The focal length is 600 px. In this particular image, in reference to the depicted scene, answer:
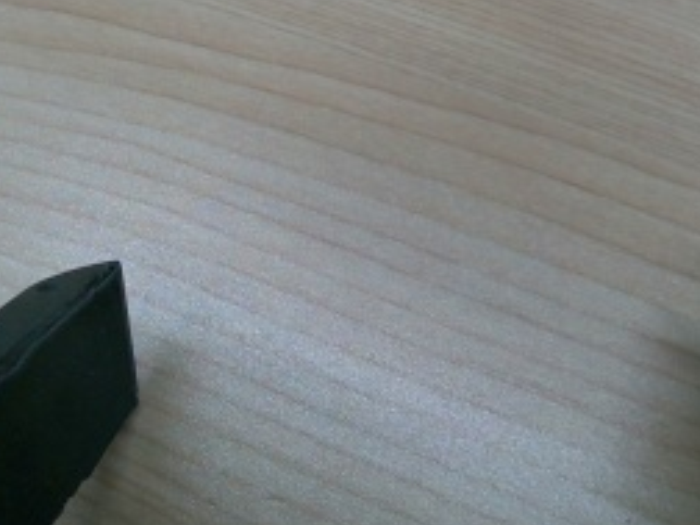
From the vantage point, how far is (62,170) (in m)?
0.117

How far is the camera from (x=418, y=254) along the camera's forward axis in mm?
108

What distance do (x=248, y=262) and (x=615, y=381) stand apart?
6.5 centimetres

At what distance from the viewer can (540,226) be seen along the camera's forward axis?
0.360 feet

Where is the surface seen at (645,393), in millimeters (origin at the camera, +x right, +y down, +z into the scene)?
(48, 21, 97)

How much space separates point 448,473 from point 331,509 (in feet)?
0.061

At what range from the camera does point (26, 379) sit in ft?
0.212

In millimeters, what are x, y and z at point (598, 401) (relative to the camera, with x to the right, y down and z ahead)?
(40, 22, 97)

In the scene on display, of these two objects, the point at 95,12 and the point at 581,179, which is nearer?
the point at 581,179

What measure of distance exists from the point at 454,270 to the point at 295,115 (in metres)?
0.045

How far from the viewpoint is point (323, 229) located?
0.111 m

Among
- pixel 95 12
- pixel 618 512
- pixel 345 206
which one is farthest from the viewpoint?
pixel 95 12

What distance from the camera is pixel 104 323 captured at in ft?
0.260

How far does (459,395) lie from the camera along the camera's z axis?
9.8 cm

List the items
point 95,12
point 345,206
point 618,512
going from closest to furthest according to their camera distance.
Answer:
point 618,512 < point 345,206 < point 95,12

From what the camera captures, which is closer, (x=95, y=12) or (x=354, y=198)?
(x=354, y=198)

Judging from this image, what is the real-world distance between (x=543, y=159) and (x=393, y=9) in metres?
0.049

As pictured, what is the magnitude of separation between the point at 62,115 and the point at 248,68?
3.9 cm

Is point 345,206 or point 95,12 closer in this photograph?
point 345,206

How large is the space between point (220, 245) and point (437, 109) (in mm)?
51

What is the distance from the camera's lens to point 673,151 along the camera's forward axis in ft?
0.379

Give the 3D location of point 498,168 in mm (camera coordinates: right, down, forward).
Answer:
(29, -18, 115)

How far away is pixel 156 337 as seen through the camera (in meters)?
0.103
